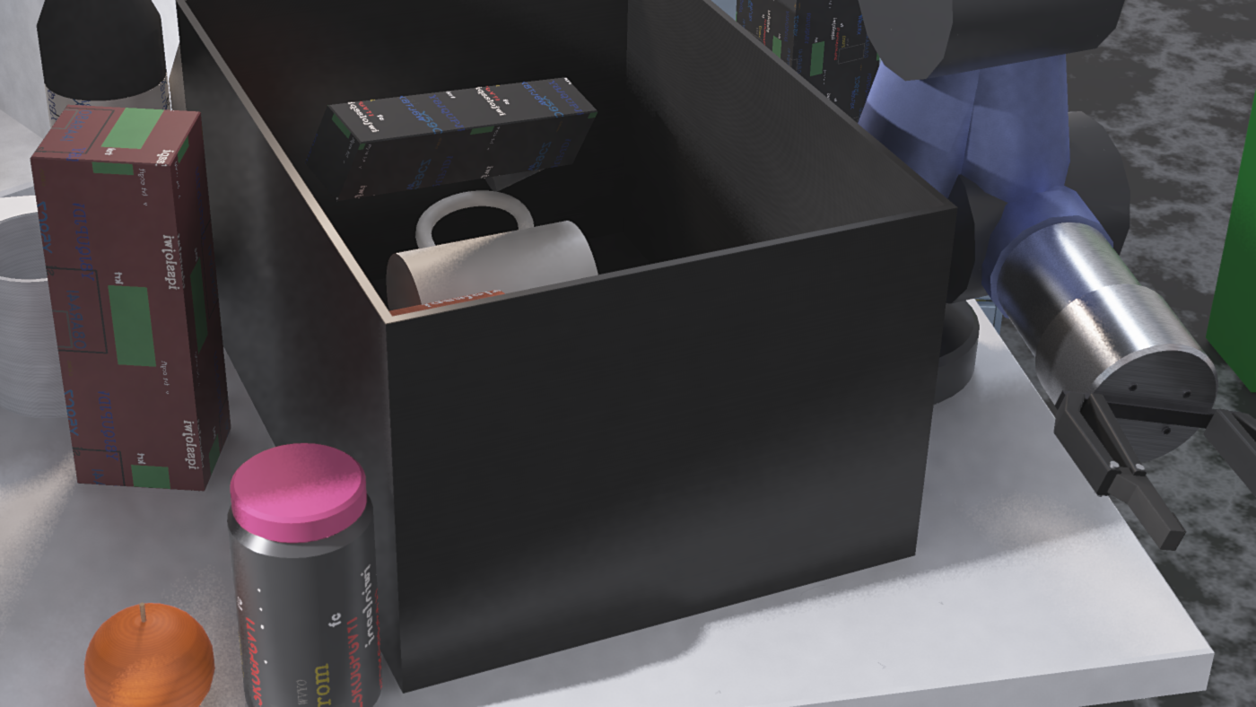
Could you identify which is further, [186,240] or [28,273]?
[28,273]

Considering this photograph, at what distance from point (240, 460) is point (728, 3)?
1.040m

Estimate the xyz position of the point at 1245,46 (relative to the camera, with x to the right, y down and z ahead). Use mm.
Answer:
(972, -483, 3264)

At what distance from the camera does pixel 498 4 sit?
132.7cm

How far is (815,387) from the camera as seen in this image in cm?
106.2

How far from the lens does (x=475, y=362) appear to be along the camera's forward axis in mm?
965

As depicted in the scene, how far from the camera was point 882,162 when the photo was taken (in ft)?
3.584

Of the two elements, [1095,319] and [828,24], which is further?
[828,24]

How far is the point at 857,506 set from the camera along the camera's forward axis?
1.118m

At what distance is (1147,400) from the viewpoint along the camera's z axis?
1.092 m

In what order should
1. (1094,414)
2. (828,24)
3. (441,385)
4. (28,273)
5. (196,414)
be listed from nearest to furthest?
(441,385) < (1094,414) < (196,414) < (28,273) < (828,24)

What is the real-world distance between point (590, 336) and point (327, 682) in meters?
0.210

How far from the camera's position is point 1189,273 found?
2.651 m

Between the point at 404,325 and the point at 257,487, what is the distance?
10.9cm

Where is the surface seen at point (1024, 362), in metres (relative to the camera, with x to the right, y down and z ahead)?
(0.471, 0.010, 2.462)

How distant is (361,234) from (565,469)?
0.403m

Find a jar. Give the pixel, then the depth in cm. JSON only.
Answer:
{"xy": [305, 579], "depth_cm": 96.6}

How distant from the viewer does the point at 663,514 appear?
1063 mm
